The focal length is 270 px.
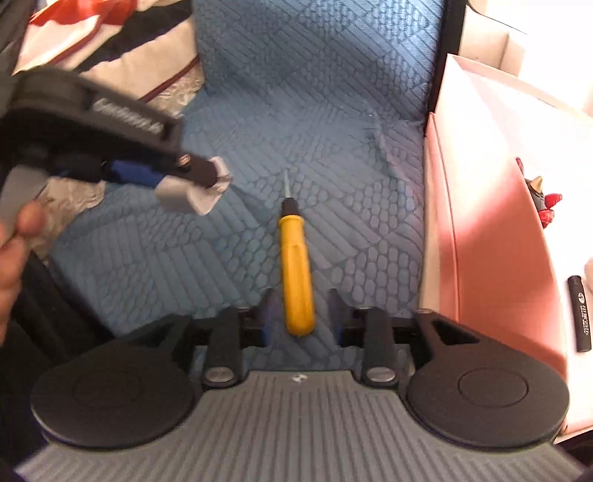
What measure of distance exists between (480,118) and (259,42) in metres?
0.32

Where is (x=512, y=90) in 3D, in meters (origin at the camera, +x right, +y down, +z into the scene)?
(0.252, -0.162, 0.222)

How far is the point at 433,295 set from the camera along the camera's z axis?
0.615 ft

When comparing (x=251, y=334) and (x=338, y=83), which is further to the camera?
(x=338, y=83)

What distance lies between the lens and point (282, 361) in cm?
15.6

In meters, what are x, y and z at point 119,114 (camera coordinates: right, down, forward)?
(-0.074, -0.046, 0.087)

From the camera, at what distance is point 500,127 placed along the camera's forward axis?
0.27 meters

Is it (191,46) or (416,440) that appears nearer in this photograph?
(416,440)

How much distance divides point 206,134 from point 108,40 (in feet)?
0.67

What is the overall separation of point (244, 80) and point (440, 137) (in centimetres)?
29.4

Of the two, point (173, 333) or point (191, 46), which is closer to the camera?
point (173, 333)

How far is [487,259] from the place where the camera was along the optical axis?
126mm

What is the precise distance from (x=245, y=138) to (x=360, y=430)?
32.2 cm

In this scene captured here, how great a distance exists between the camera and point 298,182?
0.870 ft

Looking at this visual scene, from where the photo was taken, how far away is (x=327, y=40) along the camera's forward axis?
0.30 meters

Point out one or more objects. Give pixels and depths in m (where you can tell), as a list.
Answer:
- charger [192,192]: 0.172 m
- black cylinder [582,313]
- red toy [545,204]
- pink open box [493,237]: 0.124 m
- yellow-handled screwdriver [296,274]: 0.177 m

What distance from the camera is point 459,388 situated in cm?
4.5

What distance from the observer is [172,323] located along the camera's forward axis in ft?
0.25
